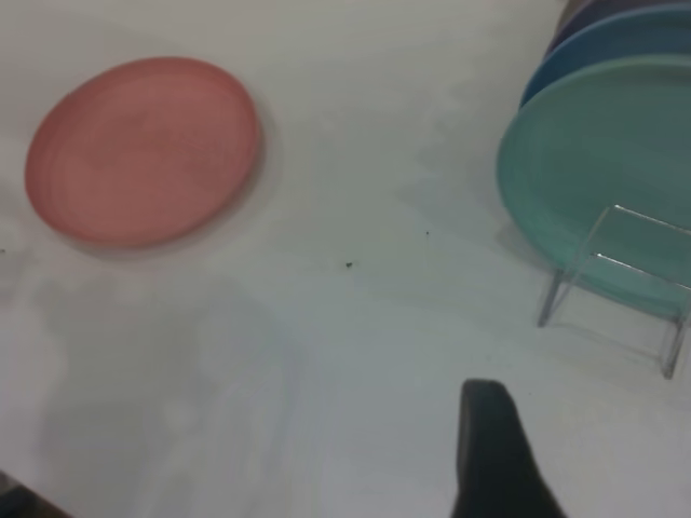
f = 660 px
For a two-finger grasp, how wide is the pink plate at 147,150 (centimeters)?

21.2 centimeters

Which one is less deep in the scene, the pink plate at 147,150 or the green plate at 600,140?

the green plate

